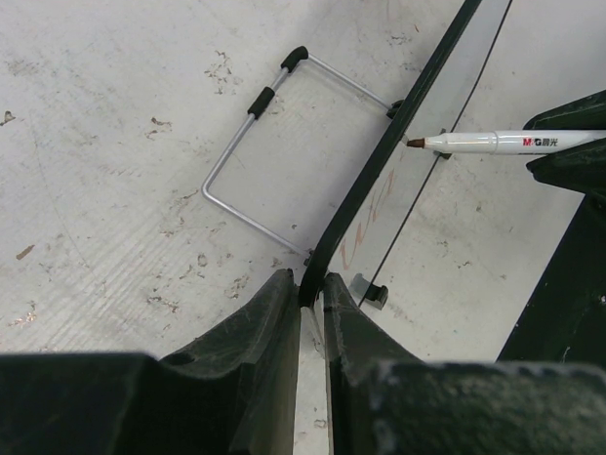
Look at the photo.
How far is the fingertip position from the white marker?
[a] 5.7 centimeters [b] 10.1 centimeters
[b] 10.1 centimeters

